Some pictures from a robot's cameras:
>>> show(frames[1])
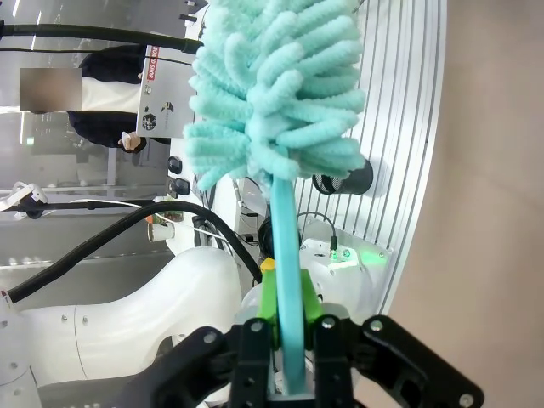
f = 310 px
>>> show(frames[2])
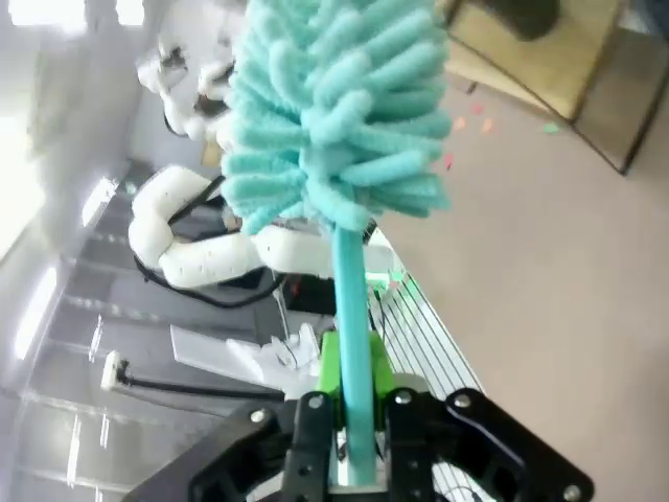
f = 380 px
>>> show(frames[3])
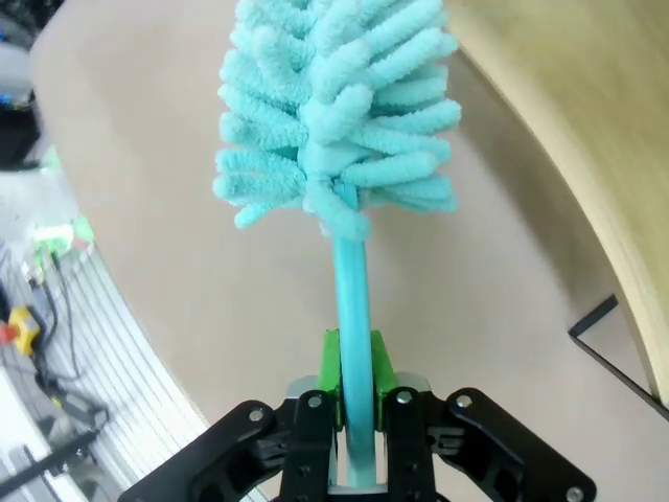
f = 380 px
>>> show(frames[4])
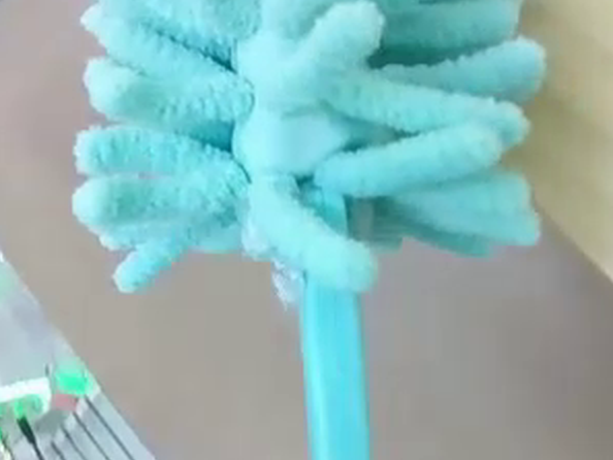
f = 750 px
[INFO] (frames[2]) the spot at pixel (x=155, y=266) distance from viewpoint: 0.864 m.
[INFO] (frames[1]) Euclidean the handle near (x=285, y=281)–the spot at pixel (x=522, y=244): 0.318 m.
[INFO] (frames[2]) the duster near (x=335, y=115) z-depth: 0.099 m.
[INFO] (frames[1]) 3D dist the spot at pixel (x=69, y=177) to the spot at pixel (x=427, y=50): 2.574 m.
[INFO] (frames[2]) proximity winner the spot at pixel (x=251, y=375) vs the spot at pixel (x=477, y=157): The spot at pixel (x=477, y=157).
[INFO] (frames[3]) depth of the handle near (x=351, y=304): 0.110 m.
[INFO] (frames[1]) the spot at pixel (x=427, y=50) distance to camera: 0.461 m.
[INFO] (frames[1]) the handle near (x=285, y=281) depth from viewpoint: 0.109 m.
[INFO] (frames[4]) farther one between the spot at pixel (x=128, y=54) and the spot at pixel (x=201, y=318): The spot at pixel (x=201, y=318).
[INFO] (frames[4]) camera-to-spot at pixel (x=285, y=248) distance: 0.111 m.
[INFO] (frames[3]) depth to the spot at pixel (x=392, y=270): 0.322 m.
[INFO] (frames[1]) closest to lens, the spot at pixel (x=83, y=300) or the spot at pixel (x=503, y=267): The spot at pixel (x=503, y=267).
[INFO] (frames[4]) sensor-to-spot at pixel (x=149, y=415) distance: 0.613 m.
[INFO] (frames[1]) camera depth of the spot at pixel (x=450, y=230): 0.340 m.
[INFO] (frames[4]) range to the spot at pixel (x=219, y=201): 0.118 m.
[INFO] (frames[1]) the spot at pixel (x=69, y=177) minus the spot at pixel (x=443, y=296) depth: 1.781 m.
